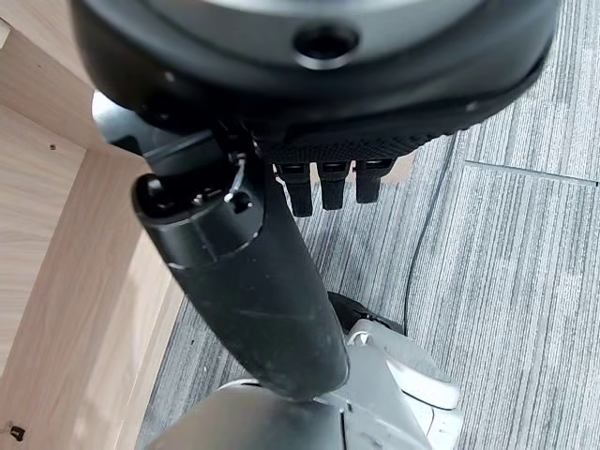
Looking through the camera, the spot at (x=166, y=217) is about 60 millimetres away.
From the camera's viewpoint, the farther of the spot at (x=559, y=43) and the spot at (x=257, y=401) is the spot at (x=559, y=43).
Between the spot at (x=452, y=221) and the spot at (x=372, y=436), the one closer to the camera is the spot at (x=372, y=436).
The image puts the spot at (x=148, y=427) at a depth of 607 millimetres.
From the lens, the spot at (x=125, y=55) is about 43 millimetres away.
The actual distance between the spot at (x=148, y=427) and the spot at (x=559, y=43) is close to 1201 millimetres.
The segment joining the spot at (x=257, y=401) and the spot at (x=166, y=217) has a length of 106 millimetres.
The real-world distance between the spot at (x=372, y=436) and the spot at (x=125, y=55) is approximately 159 millimetres.
